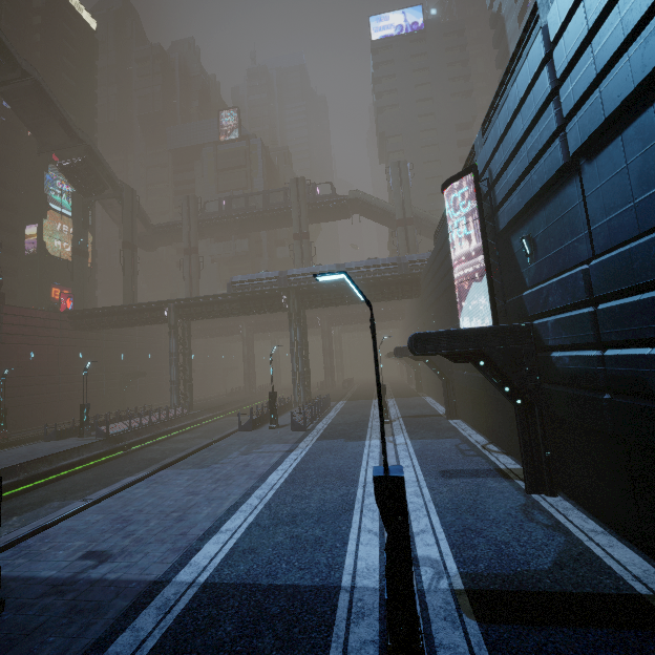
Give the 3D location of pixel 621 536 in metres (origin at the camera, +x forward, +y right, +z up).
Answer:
(7.38, 6.37, -4.53)

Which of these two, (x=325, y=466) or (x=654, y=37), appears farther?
(x=325, y=466)

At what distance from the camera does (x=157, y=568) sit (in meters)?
7.42

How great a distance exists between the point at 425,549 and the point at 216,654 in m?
4.48

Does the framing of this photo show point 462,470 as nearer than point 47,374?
Yes

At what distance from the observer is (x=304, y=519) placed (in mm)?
9284

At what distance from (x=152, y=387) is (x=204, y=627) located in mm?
52087

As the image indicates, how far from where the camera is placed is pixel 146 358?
5075 centimetres

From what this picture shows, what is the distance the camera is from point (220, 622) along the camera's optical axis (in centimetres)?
569

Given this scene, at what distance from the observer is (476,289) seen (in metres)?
15.1

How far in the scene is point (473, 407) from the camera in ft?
60.4

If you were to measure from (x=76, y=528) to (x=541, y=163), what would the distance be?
16.3 metres

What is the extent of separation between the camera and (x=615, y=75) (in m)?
5.97

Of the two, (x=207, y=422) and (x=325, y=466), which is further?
(x=207, y=422)

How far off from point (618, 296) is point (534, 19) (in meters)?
8.02

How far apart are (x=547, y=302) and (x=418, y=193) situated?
55724 millimetres

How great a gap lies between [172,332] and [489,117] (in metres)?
34.2

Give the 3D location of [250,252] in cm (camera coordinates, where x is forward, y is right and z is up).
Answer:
(5957, -1377, 1343)

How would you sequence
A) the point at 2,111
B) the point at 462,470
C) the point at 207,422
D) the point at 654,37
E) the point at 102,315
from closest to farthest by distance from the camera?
the point at 654,37
the point at 462,470
the point at 207,422
the point at 102,315
the point at 2,111

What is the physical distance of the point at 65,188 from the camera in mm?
50548

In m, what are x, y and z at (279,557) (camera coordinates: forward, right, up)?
(7.50, -1.06, -5.10)

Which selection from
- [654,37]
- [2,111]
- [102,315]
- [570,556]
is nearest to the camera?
[654,37]

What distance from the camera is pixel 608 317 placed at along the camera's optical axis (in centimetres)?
679
